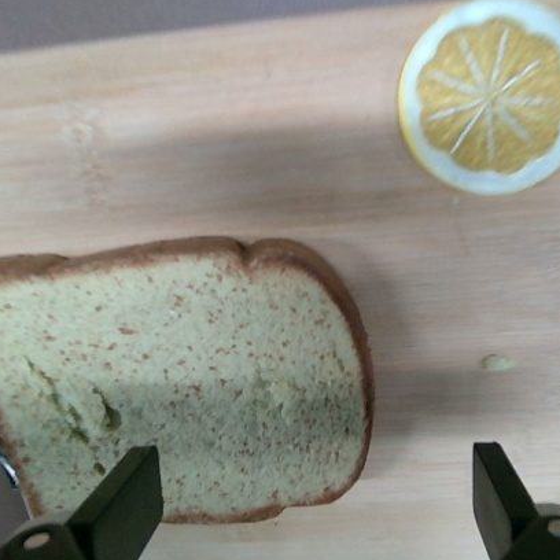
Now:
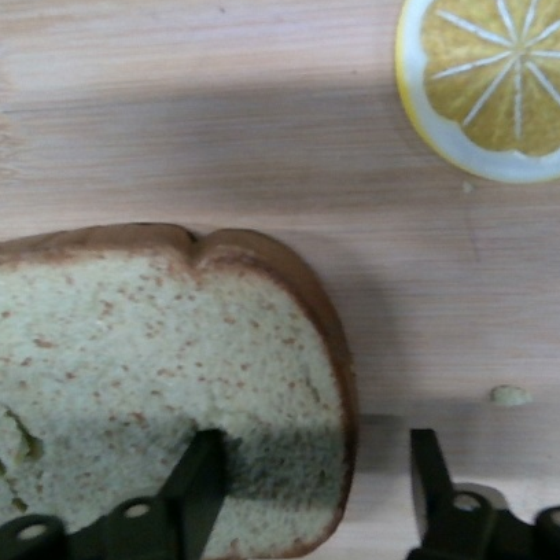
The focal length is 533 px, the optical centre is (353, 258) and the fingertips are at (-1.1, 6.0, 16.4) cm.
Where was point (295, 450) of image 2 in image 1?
[325, 411]
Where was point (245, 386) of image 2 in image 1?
[285, 359]
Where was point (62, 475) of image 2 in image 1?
[135, 441]
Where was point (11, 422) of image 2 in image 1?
[97, 397]
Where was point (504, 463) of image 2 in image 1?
[496, 419]
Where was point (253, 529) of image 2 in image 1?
[291, 480]
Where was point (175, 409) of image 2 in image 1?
[226, 382]
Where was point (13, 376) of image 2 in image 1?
[100, 359]
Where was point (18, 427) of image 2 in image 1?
[102, 401]
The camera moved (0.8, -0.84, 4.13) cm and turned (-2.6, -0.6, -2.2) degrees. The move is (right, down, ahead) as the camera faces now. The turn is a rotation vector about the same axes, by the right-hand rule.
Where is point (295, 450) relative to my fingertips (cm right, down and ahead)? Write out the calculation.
Same point in image 1: (325, 411)
Lens distortion: small
Without the rotation = (325, 411) rotated by (2.6, 0.6, 2.2) degrees = (326, 384)
Disparity in y = 384 − 450 = -66 px
Pixels from centre = 384 − 258 = 126 px
Depth = (focal length × move down − pixels from centre × move ahead) / disparity = (533 × (-0.84) − 126 × 4.13) / (-66) = (-447.72 − 520.38) / (-66) = -968.1 / (-66) = 14.7 cm
Right of the camera = (x − centre x) × depth / focal length = (295 − 353) × 14.7 / 533 = -1.6 cm
Down from the camera = (y − centre y) × depth / focal length = (450 − 258) × 14.7 / 533 = 5.3 cm
Offset = (right, down, depth) − fingertips = (-1.6, 5.3, 14.7) − (-1.1, 6.0, 16.4) = (-0.5, -0.7, -1.7) cm
If I closed now, would that point be between the fingertips? yes
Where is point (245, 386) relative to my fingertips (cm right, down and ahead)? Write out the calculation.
Same point in image 1: (285, 359)
Lens distortion: small
Without the rotation = (285, 359) rotated by (2.6, 0.6, 2.2) degrees = (288, 331)
Disparity in y = 331 − 386 = -55 px
Pixels from centre = 331 − 258 = 73 px
Depth = (focal length × move down − pixels from centre × move ahead) / disparity = (533 × (-0.84) − 73 × 4.13) / (-55) = (-447.72 − 301.49) / (-55) = -749.21 / (-55) = 13.6 cm
Right of the camera = (x − centre x) × depth / focal length = (245 − 353) × 13.6 / 533 = -2.8 cm
Down from the camera = (y − centre y) × depth / focal length = (386 − 258) × 13.6 / 533 = 3.3 cm
Offset = (right, down, depth) − fingertips = (-2.8, 3.3, 13.6) − (-1.1, 6.0, 16.4) = (-1.7, -2.7, -2.8) cm
If I closed now, would that point be between the fingertips? no
